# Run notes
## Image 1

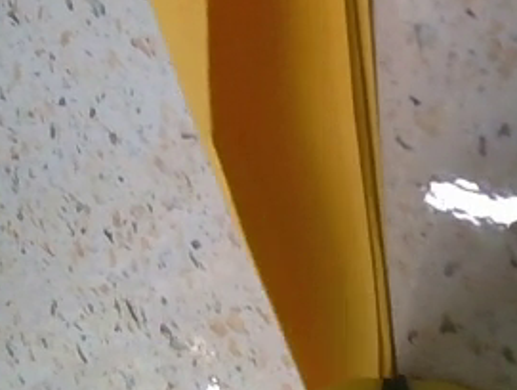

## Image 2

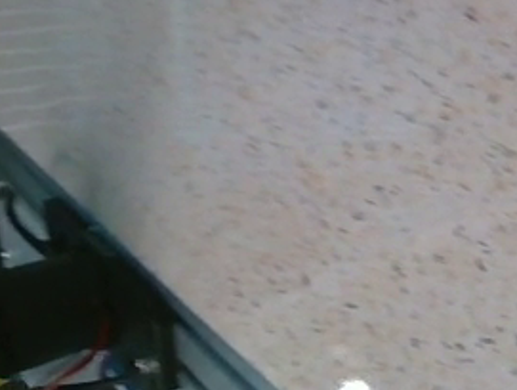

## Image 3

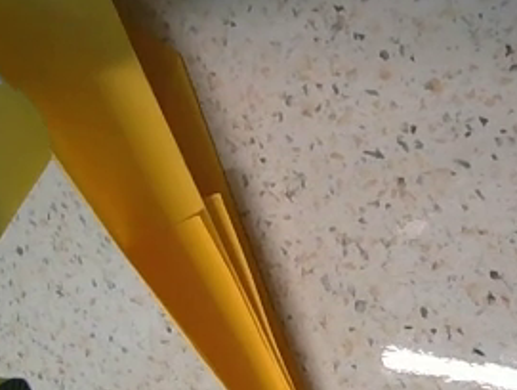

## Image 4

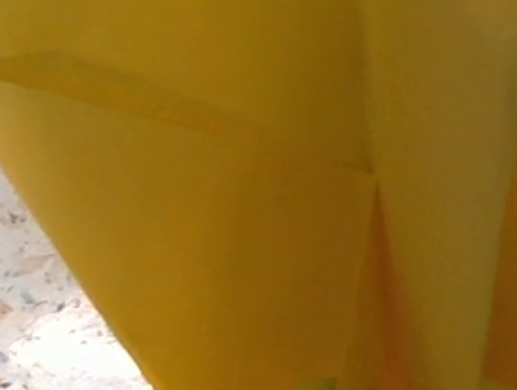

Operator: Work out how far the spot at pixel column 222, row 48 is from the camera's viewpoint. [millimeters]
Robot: 95 millimetres
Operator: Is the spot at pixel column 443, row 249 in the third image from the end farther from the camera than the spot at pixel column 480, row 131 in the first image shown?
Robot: yes
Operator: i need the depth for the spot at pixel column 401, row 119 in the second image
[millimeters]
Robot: 221 millimetres
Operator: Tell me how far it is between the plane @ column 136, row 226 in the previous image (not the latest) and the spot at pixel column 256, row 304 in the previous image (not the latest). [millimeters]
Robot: 42 millimetres
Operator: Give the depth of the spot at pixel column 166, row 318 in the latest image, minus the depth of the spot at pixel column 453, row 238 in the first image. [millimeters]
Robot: 26 millimetres
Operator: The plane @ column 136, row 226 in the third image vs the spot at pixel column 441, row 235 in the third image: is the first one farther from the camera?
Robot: yes
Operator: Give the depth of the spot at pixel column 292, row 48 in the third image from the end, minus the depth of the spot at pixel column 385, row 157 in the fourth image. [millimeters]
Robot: 169 millimetres
